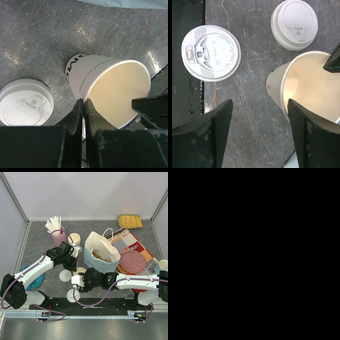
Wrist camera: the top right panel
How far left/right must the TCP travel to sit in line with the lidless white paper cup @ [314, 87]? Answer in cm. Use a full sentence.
I need to move sideways to line up with the lidless white paper cup @ [314, 87], and the move is 8.0 centimetres to the right.

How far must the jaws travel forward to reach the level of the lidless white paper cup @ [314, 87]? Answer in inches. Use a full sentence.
The approach depth from the fingertips to the lidless white paper cup @ [314, 87] is about 1.7 inches.

